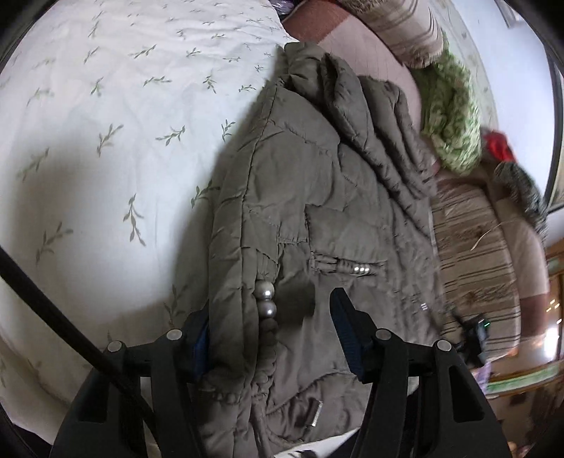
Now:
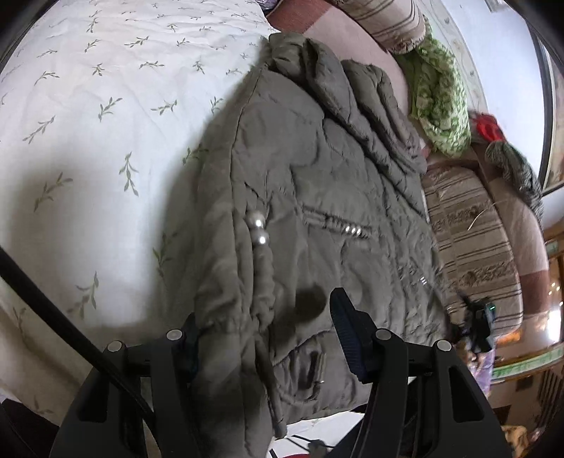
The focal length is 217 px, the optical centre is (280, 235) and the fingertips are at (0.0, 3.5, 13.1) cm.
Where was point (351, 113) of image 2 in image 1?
[368, 139]
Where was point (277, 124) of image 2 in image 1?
[292, 158]
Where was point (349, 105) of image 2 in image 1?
[366, 131]
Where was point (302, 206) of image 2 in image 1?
[315, 253]
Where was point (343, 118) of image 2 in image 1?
[359, 145]
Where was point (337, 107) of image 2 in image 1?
[354, 133]
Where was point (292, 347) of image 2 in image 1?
[293, 394]
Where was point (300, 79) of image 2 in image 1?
[318, 100]
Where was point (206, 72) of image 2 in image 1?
[217, 90]
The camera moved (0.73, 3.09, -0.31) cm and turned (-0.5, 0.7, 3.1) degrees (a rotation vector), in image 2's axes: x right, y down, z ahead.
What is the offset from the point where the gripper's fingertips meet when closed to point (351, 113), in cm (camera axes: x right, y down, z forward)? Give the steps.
In image 1: (368, 139)
Lens distortion: too large to triangulate
Depth by eye ~ 24.0 cm
Right of the camera ~ 9.3 cm
Down from the camera ~ -15.9 cm
Offset = (right, down, depth) - fingertips = (9.3, -15.9, 24.0) - (0.0, 3.5, 13.1) = (9.3, -19.4, 10.9) cm
If I closed now, would that point be between the fingertips? no
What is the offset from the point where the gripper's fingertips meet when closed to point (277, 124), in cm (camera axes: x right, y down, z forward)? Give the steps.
In image 1: (292, 158)
Lens distortion: too large to triangulate
Depth by eye ~ 16.2 cm
Right of the camera ~ -0.3 cm
Down from the camera ~ -9.1 cm
Offset = (right, down, depth) - fingertips = (-0.3, -9.1, 16.2) - (0.0, 3.5, 13.1) = (-0.3, -12.6, 3.1) cm
If I closed now, would that point be between the fingertips? no
